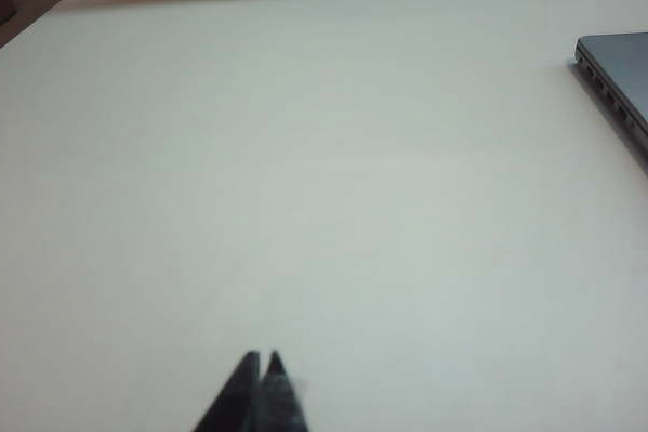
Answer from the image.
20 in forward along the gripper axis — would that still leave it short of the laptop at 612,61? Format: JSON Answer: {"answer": false}
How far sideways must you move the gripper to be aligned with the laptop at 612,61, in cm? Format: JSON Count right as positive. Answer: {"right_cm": 23.5}
